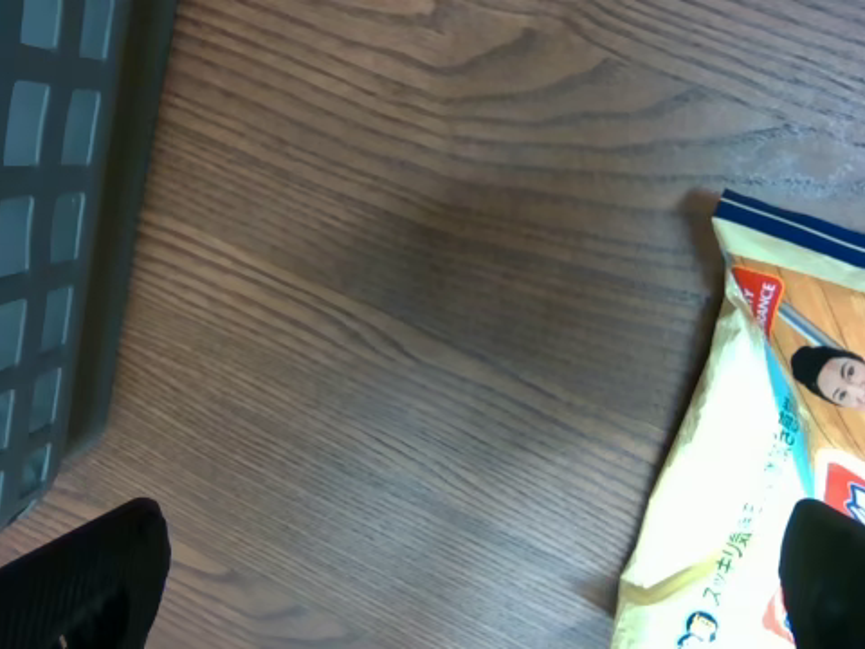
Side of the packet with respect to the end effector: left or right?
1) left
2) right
2
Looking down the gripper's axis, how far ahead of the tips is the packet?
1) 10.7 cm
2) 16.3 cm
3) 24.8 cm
1
